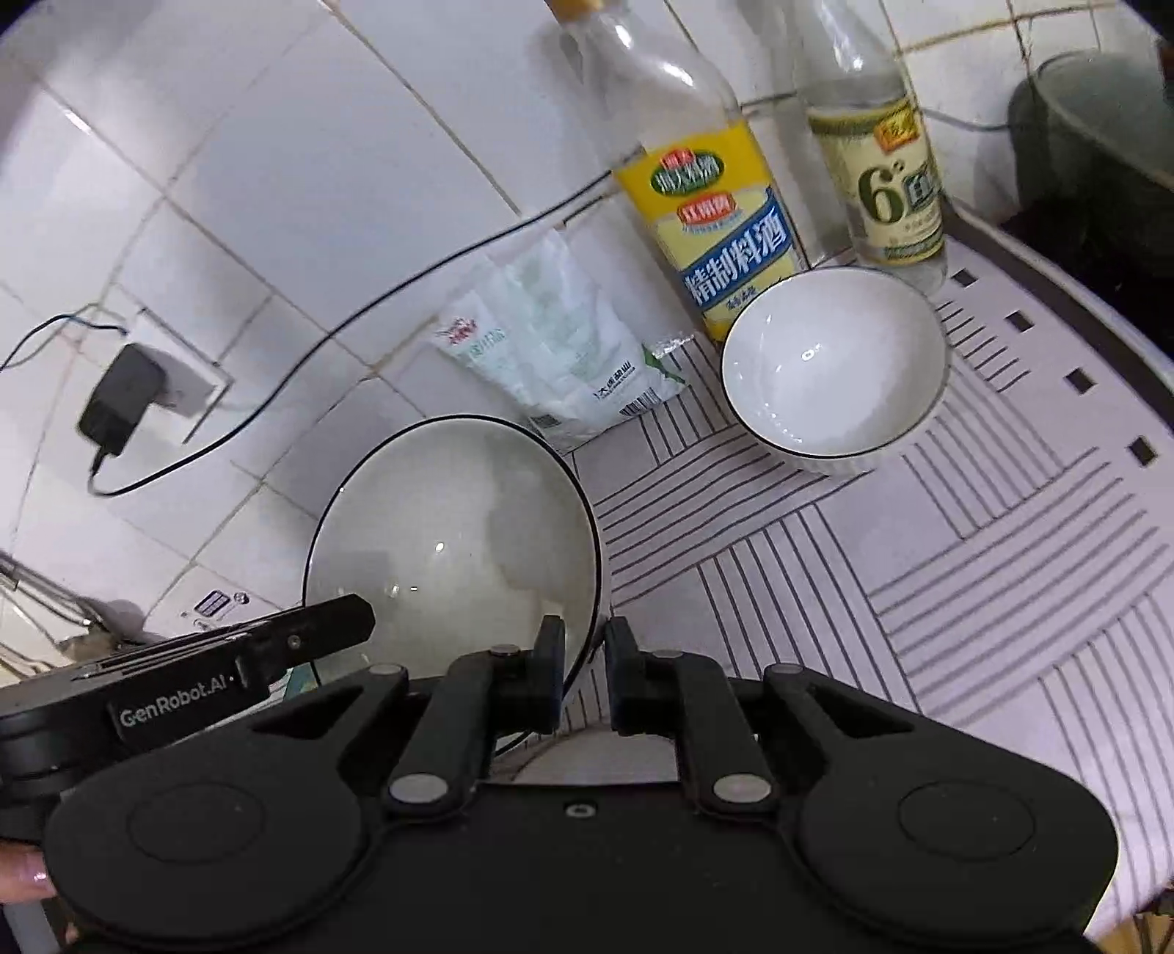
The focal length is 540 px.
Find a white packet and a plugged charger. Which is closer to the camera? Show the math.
White packet: pixel (536, 329), depth ~ 31.8 cm
Plugged charger: pixel (132, 382), depth ~ 26.5 cm
Depths: 26.5 < 31.8
Closer: plugged charger
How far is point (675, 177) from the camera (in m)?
0.23
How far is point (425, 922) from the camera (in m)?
0.04
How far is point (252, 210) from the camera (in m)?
0.25
